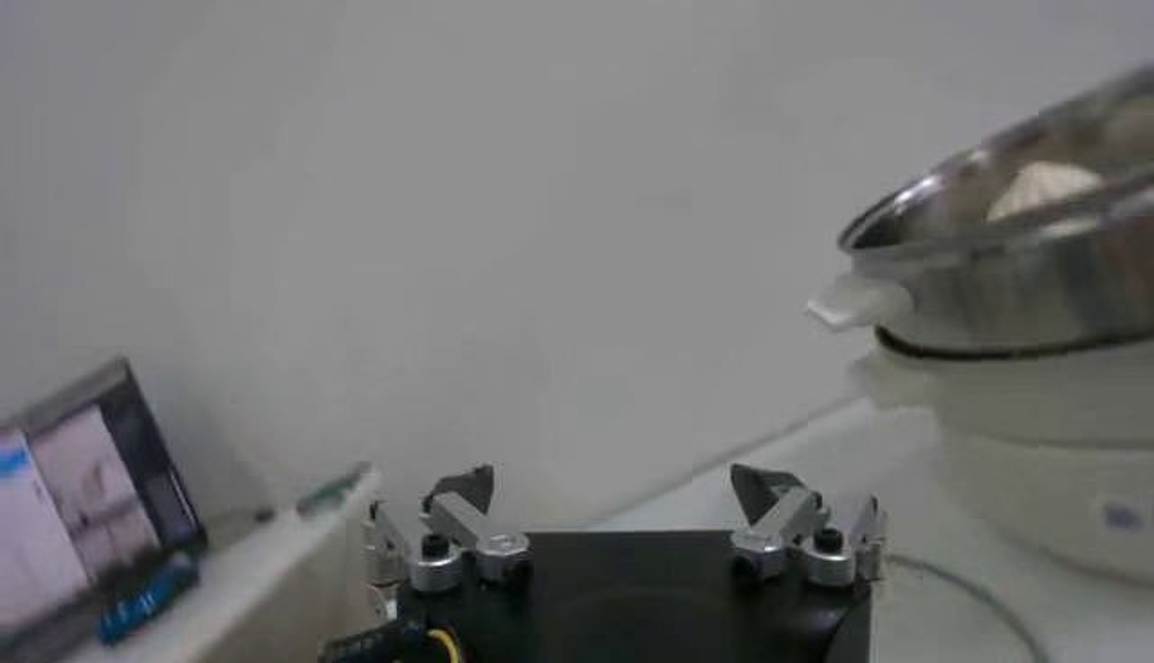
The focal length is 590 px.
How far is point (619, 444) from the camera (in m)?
0.726
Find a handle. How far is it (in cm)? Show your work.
Location: (859, 303)
Opposite edges: (806, 308), (908, 292)
Size in pixels = sqrt((908 - 806)^2 + (308 - 292)^2) = 103 px
Real size ≈ 6.6 cm
Distance from the camera = focal length * real size / size in pixels = 590 * 6.6 / 103 = 37.8 cm
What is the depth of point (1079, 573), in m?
0.338
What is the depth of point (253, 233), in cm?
72.7
